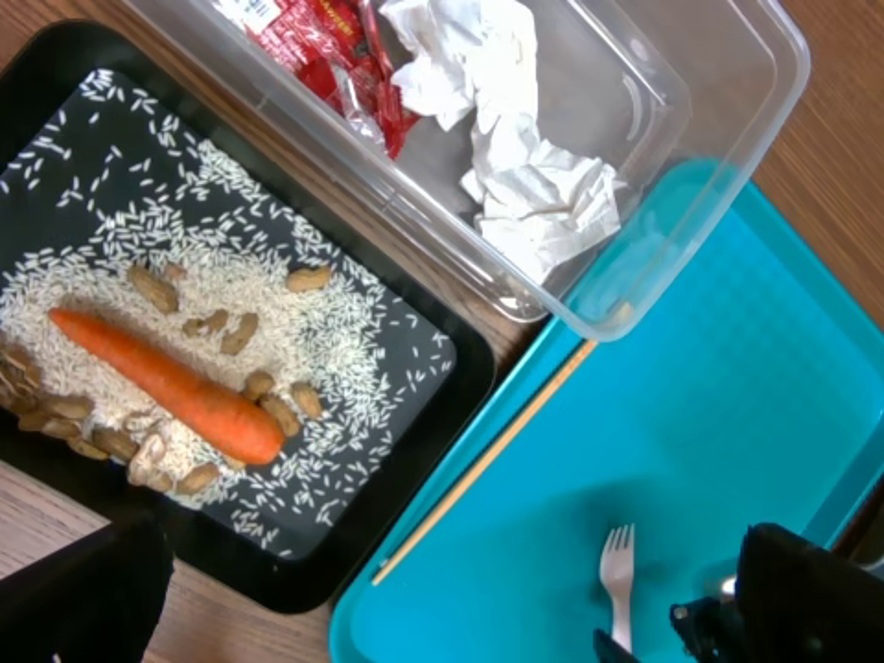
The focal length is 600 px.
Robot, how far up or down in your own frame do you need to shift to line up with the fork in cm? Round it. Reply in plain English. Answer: In the tool frame, the fork's up/down displacement from the approach line is 24 cm down.
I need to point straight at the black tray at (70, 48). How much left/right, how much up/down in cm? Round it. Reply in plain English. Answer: For the TCP to aim directly at the black tray at (70, 48), the required in-plane correction is 18 cm left and 7 cm up.
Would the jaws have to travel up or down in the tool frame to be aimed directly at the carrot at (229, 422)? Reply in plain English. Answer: To aim directly at the carrot at (229, 422), the end effector must shift, in its own frame, down.
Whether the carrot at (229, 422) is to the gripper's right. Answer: no
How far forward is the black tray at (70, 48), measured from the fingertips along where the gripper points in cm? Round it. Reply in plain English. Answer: The remaining forward travel before the fingers are even with the black tray at (70, 48) is 24 cm.
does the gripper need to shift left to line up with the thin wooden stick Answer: no
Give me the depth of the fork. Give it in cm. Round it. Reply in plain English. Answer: From the viewpoint of this photo, the fork is 41 cm away.
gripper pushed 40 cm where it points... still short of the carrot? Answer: no
